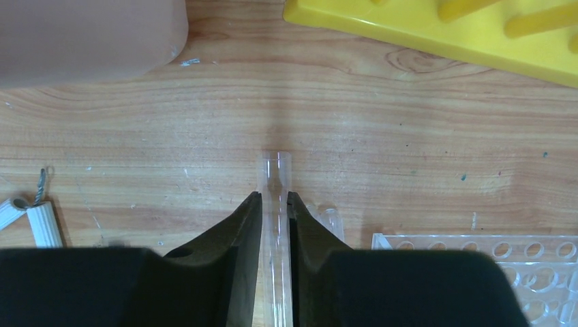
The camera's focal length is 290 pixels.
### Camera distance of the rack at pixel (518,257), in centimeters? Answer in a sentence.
Seen from the camera, the rack at pixel (518,257) lies at a depth of 17.6 centimeters.

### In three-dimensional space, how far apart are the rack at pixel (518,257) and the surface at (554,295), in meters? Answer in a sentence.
The 3D distance between the rack at pixel (518,257) and the surface at (554,295) comes to 0.039 meters.

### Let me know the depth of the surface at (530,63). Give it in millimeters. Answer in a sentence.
The distance from the camera to the surface at (530,63) is 136 millimeters.

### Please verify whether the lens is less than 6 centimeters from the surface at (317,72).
No.

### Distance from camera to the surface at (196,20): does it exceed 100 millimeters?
Yes.

